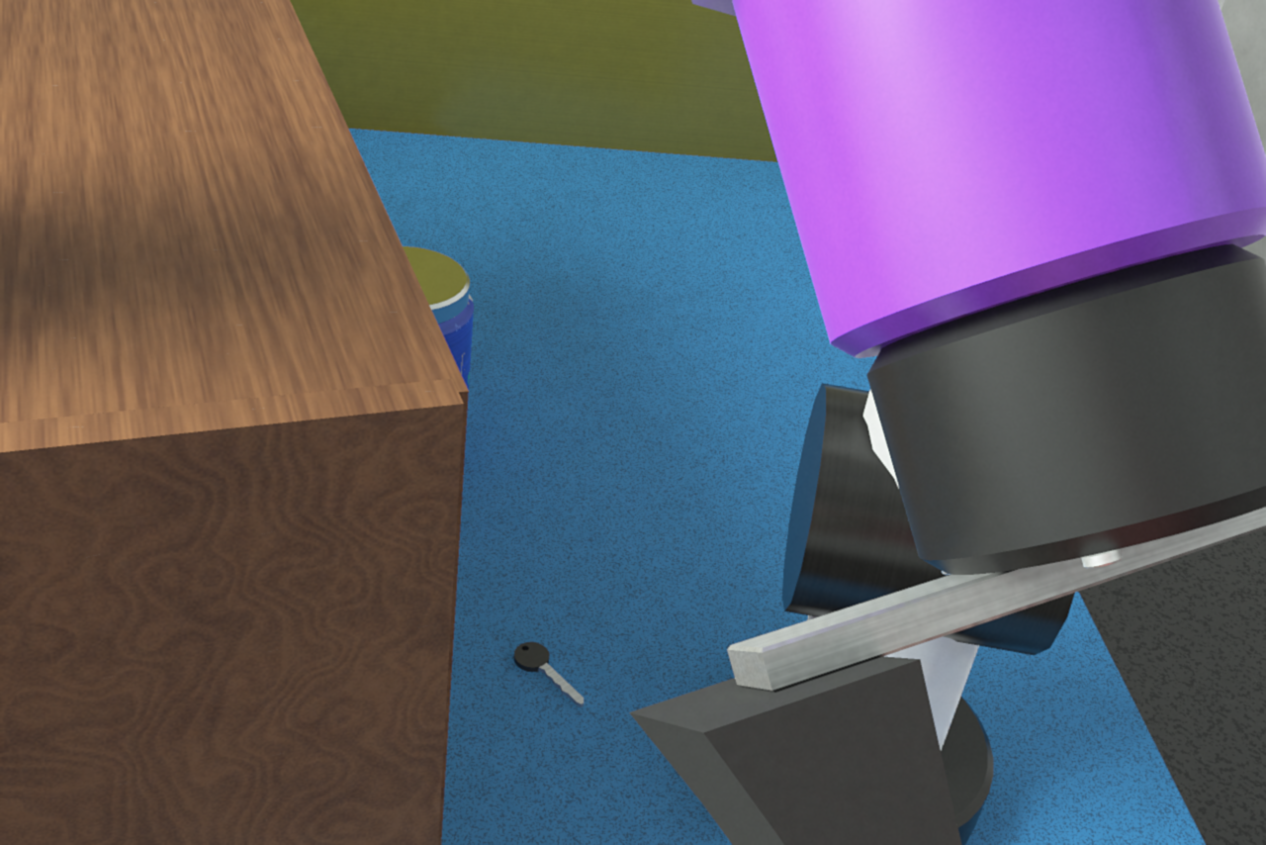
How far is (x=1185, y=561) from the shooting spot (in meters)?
2.24

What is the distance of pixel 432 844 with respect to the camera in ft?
1.78

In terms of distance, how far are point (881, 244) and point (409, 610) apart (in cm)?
31.6

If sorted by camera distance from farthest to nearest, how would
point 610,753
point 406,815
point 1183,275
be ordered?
point 610,753 → point 406,815 → point 1183,275

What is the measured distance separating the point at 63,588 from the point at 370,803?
15.9cm

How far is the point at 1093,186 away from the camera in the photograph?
17.0 cm

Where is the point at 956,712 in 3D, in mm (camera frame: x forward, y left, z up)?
(705, -168, -150)

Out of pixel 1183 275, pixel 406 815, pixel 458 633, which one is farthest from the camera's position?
pixel 458 633

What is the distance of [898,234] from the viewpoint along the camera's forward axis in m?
0.18

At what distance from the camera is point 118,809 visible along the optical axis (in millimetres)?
472

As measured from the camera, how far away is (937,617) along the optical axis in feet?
0.60

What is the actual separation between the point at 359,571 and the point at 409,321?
85 millimetres

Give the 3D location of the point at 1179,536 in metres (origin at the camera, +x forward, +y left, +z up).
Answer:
(0.196, -0.079, -0.016)

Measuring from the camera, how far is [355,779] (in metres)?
0.51

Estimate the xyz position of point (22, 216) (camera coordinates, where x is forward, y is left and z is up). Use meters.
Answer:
(0.486, 0.218, 0.074)

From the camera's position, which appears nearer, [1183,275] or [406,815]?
[1183,275]

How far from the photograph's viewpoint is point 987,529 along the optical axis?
183 mm

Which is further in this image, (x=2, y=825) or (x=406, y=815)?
(x=406, y=815)

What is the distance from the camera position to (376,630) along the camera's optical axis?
466 millimetres

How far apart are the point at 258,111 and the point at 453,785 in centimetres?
33.2

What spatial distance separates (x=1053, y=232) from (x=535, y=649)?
60.7 centimetres

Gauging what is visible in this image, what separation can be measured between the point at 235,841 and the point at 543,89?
90.9cm

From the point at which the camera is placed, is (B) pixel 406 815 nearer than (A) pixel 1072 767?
Yes
